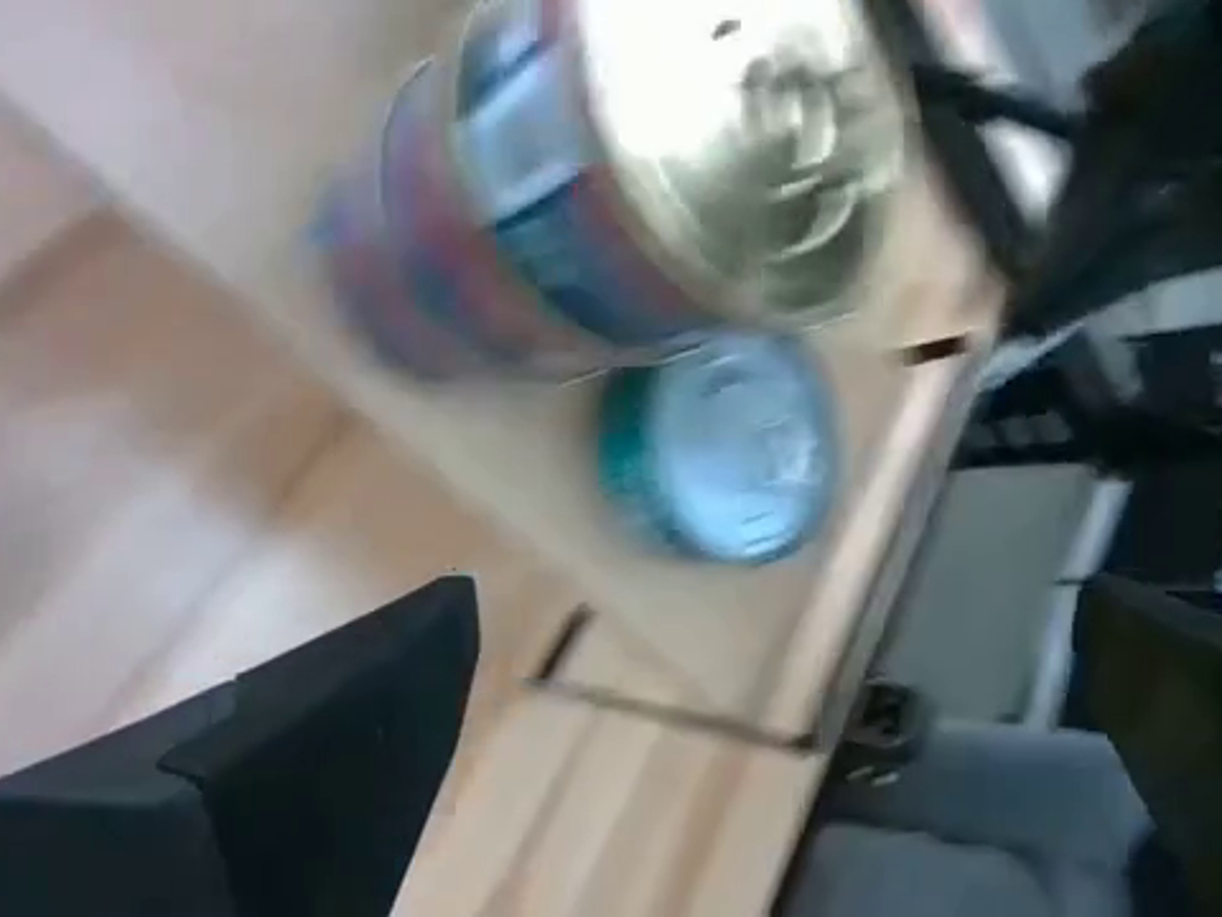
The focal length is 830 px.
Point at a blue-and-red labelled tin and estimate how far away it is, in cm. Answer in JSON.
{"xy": [477, 296], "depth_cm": 17.4}
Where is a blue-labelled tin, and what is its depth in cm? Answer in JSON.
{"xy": [719, 447], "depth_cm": 25.0}
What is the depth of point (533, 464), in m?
0.24
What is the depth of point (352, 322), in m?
0.21
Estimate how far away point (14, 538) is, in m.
0.28
